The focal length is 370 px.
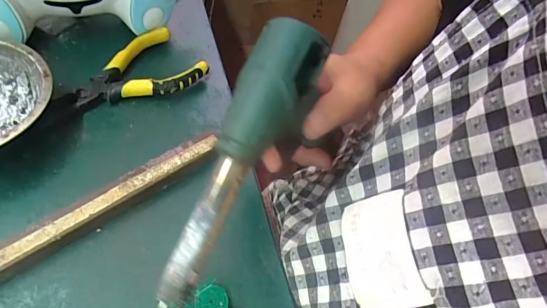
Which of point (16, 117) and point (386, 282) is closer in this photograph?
point (386, 282)

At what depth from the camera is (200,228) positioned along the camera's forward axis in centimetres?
19.7

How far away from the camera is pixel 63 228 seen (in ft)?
0.790

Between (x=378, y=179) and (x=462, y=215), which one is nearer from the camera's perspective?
(x=462, y=215)

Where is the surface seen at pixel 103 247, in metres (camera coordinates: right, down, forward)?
(-0.121, 0.067, 0.253)

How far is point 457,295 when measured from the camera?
0.167 m

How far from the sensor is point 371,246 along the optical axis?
0.197 m

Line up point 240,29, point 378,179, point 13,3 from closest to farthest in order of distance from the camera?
point 378,179
point 13,3
point 240,29

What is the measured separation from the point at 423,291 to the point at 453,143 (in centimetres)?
7.2

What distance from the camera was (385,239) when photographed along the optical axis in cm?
19.2

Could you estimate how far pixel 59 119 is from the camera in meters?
0.303

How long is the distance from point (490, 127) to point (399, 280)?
0.277ft

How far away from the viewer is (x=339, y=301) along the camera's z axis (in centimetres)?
21.0

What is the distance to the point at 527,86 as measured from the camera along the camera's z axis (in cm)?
17.2

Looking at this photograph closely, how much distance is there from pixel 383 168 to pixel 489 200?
0.054 metres

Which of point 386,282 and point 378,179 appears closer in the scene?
point 386,282

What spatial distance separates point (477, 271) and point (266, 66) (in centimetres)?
14.3

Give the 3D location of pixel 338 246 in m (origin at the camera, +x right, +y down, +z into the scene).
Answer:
(0.038, 0.055, 0.222)

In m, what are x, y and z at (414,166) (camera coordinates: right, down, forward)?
(0.074, 0.007, 0.199)

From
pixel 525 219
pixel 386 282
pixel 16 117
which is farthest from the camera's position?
pixel 16 117

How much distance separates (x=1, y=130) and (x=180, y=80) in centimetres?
15.0

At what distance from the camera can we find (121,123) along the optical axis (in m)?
0.319

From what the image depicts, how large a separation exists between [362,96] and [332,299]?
0.441 ft
